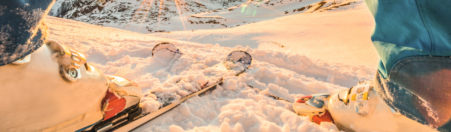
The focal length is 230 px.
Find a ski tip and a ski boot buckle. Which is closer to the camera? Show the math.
Ski tip: pixel (166, 47), depth ~ 99.2 cm
Ski boot buckle: pixel (72, 62), depth ~ 35.5 cm
Comparison: 35.5 < 99.2
Closer to the camera: ski boot buckle
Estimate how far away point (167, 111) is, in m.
0.593
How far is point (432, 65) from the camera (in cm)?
36.7
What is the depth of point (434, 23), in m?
0.358
